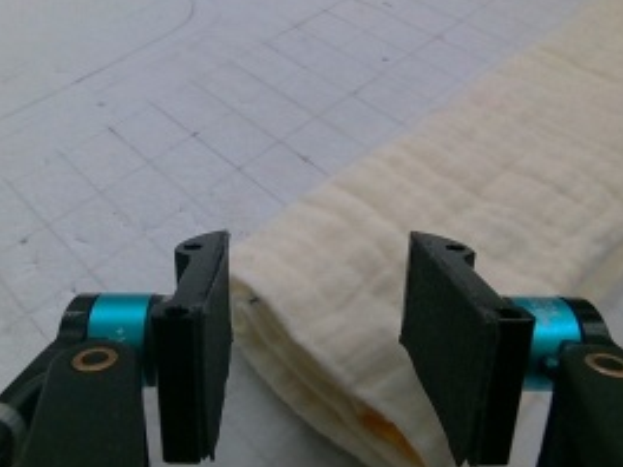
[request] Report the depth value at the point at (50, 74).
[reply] Maybe 0.196 m.
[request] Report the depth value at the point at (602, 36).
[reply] Maybe 0.218 m.
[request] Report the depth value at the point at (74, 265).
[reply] Maybe 0.143 m.
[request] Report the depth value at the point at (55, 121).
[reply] Maybe 0.180 m.
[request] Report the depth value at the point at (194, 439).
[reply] Maybe 0.071 m.
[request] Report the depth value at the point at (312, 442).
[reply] Maybe 0.120 m.
